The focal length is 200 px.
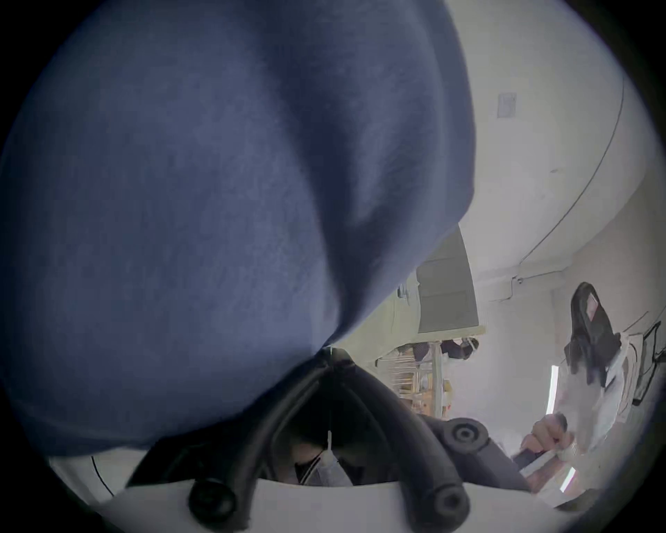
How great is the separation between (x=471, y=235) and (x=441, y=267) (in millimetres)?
2017

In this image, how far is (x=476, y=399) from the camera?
302.5 centimetres

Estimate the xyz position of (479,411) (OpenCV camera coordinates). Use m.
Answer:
(3.388, 3.345, 2.869)

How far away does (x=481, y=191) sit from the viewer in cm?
149.4

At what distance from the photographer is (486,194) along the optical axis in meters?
1.51

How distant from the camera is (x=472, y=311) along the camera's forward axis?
28.65 inches

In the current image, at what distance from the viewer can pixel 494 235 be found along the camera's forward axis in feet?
7.08

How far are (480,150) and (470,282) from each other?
1.16 metres

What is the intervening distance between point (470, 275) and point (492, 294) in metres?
4.66

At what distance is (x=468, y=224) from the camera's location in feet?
6.60

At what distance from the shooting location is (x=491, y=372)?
3.14 m

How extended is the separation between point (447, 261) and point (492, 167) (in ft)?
4.08

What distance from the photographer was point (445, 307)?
78.4cm

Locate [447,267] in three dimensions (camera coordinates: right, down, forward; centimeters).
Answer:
(53.6, -0.1, 82.3)

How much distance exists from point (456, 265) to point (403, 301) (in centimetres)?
38.0

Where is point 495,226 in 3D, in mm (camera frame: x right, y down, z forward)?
(2132, -536, 1975)

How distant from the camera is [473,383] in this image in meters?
3.23
